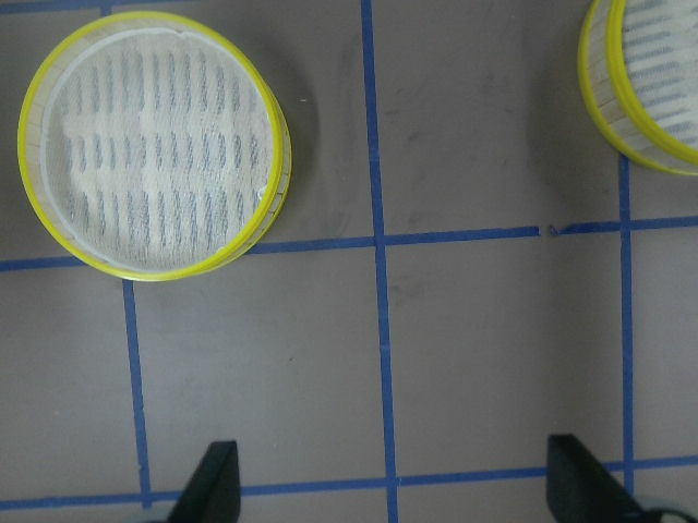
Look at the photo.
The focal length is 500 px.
1. Give me the range from the camera to point [520, 207]. Use cm. No need to be exact. Just the number.
48
2. Give me the range from the camera to point [181, 258]. Use cm. No need to be exact. Just the number.
45
3. Give me the range from the camera to point [127, 231]. Use cm. No need to be exact. Just the number.
45
4. Give me the range from the camera to point [593, 325]. Use cm. No need to be exact. Just the number.
49
5. Give me the range from the camera to point [503, 65]. Use cm. No need to be exact. Just the number.
47
